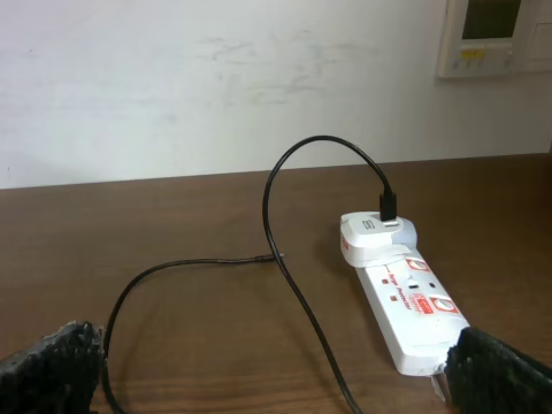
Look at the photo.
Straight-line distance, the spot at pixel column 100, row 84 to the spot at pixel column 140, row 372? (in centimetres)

42.6 cm

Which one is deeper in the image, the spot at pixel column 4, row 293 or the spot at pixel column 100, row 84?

the spot at pixel column 100, row 84

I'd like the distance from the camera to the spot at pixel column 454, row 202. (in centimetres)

52.2 cm

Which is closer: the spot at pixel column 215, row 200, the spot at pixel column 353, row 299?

the spot at pixel column 353, row 299

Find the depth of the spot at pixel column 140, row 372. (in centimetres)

29.2 cm

